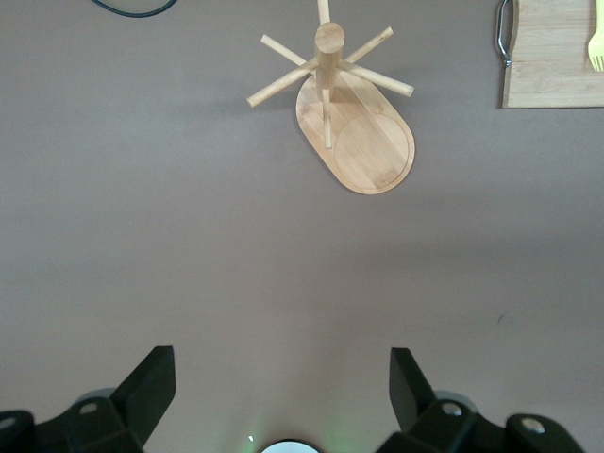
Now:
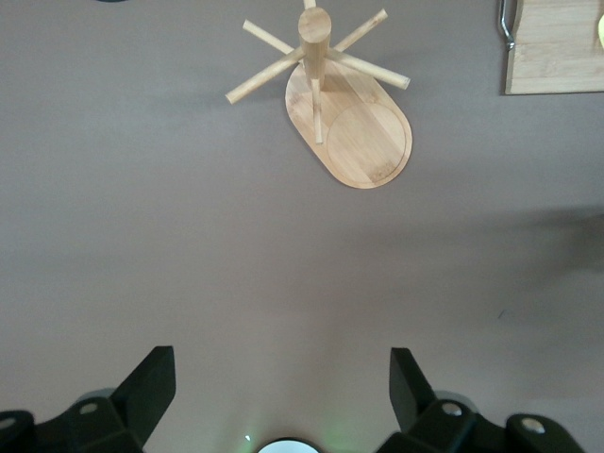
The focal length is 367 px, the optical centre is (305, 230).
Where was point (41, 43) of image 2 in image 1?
[70, 54]
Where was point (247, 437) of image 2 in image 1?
[250, 438]
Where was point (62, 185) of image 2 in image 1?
[82, 186]
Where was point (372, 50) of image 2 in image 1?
[379, 63]
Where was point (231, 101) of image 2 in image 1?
[252, 104]
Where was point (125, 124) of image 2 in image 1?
[145, 129]
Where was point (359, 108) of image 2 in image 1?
[365, 118]
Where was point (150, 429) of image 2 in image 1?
on the gripper
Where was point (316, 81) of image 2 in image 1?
[327, 91]
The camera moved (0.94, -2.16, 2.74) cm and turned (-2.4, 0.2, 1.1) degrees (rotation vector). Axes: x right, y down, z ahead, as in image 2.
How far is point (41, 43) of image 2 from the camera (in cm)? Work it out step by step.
In image 1: (70, 54)
Lens distortion: small
Corrected for the turn = (70, 54) rotated by (2.4, -0.2, -1.1) degrees = (60, 39)
Parallax in x = 60 - 41 = 19 px
Pixels from centre = 60 - 305 = -245 px
Depth = (focal length * move right - pixels from centre * move ahead) / parallax = (367 * 0.94 - (-245) * 2.74) / 19 = (344.98 - (-671.3)) / 19 = 1016.28 / 19 = 53.5 cm
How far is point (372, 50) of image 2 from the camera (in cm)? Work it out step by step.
In image 1: (379, 63)
Lens distortion: small
Corrected for the turn = (379, 63) rotated by (2.4, -0.2, -1.1) degrees = (376, 43)
Parallax in y = 43 - 50 = -7 px, too small to triangulate
Estimated depth ≈ 53.3 cm
